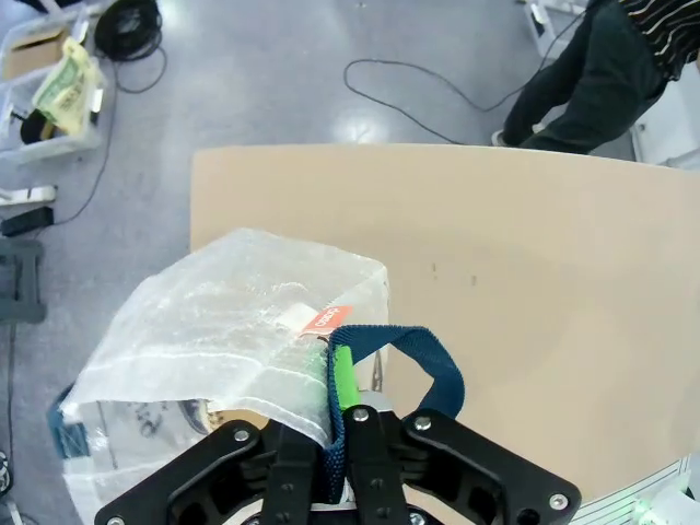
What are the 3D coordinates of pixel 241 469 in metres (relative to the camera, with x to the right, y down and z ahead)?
(-0.031, 0.050, 0.094)

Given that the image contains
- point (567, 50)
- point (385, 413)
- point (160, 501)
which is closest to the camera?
point (160, 501)

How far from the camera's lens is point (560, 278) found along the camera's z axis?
0.53m

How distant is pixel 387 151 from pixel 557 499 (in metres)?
0.50

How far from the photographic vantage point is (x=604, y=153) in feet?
5.24

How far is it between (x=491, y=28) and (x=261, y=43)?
1.05 meters

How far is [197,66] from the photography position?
1.42 meters

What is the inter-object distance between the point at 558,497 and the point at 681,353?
2.411 feet

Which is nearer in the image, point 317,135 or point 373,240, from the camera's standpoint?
point 373,240

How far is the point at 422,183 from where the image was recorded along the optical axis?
52.0cm

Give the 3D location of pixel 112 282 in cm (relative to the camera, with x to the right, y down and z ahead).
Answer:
(-99.5, 0.1, 138.9)

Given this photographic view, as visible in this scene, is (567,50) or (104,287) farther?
(104,287)

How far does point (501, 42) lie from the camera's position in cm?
151.0

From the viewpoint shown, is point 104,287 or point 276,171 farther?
point 104,287

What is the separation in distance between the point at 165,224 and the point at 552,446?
1454 mm

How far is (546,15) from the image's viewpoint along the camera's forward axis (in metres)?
1.45

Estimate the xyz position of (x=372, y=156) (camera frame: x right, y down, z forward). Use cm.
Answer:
(2.0, -17.0, 51.5)

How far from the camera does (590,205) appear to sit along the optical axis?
0.54 meters

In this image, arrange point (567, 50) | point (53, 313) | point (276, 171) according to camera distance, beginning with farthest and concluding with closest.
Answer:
point (53, 313) → point (567, 50) → point (276, 171)

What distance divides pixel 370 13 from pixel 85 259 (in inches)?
63.62

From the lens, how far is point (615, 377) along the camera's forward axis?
53.2cm

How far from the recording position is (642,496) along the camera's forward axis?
20.69 inches

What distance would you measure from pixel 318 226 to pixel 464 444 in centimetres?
43.3
